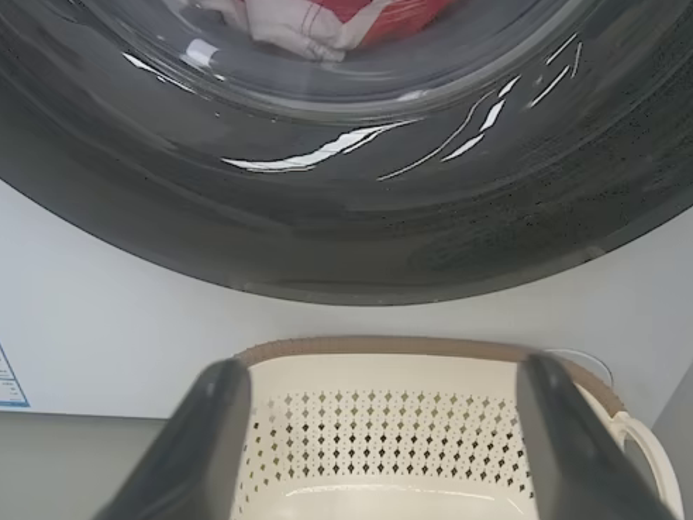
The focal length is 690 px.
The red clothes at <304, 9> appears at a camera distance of 400 mm.
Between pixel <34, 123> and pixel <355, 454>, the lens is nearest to pixel <34, 123>.
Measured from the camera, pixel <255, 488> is 521 mm away.
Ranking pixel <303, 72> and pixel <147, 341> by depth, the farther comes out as pixel <147, 341>.
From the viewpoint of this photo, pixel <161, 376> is 530 mm away.
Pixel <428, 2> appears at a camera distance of 398 mm.
